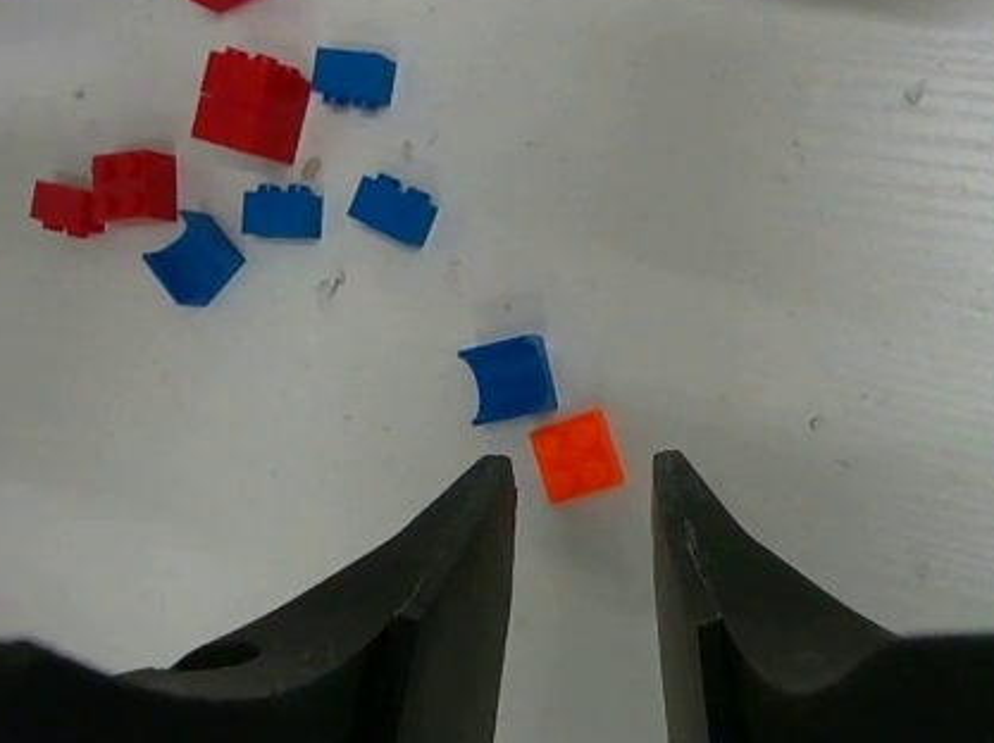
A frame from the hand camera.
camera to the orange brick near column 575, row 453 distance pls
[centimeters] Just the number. 19.1
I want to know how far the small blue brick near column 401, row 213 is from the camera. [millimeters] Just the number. 198
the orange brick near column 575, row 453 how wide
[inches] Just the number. 0.6
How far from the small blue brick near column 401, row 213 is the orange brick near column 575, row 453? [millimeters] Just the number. 62
